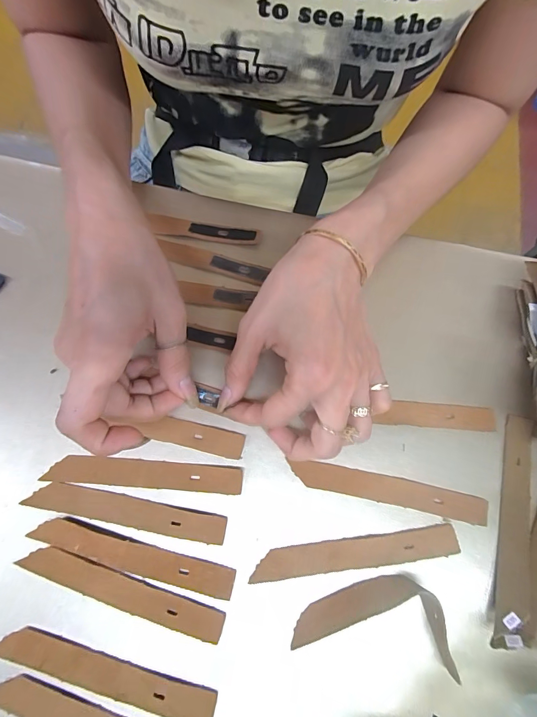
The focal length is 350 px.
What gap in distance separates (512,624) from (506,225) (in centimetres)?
123.8

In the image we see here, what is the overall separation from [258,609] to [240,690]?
3.9cm

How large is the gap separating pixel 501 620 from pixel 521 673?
2.9 cm

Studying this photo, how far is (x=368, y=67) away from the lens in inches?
7.99

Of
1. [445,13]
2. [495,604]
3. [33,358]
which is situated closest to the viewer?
[445,13]

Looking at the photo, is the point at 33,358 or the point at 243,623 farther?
the point at 33,358

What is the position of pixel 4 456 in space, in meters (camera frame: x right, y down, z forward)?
(-0.173, 0.064, 0.231)

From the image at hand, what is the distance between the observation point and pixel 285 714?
191 mm

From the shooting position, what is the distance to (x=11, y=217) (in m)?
0.290

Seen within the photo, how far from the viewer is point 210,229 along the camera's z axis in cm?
28.7

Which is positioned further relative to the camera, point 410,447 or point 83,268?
point 410,447

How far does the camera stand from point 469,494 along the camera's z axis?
0.743 feet

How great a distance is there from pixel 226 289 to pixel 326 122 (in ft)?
0.539

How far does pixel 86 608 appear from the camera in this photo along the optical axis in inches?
8.00

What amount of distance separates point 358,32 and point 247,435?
23.9 centimetres

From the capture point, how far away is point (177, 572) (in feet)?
0.689

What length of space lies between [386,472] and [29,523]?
0.228 meters

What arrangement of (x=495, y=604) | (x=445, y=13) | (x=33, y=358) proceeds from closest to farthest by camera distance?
(x=445, y=13) → (x=495, y=604) → (x=33, y=358)

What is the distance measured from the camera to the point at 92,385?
0.562 feet

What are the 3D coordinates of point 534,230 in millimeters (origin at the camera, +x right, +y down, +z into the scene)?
(1107, -531, 1468)

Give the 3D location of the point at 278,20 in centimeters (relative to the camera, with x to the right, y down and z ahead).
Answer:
(0.5, -17.7, 18.4)

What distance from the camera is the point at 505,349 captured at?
0.260 meters
